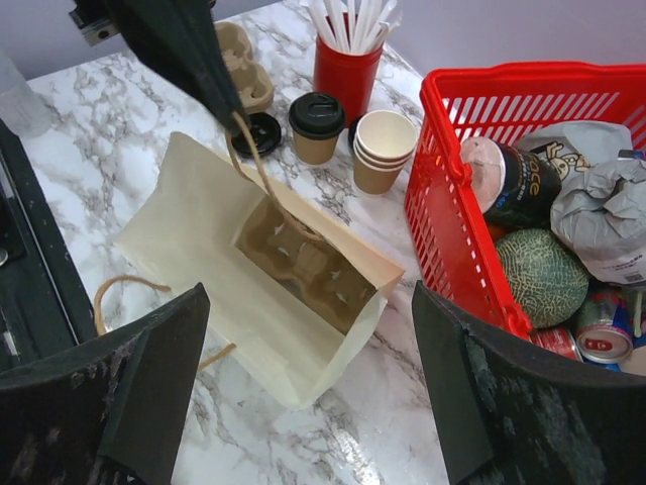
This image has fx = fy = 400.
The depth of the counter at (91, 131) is 67.1 cm.
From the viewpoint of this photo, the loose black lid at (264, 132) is 68.8 cm away.
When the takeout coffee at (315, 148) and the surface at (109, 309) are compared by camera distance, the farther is the takeout coffee at (315, 148).
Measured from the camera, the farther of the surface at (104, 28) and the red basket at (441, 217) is the red basket at (441, 217).
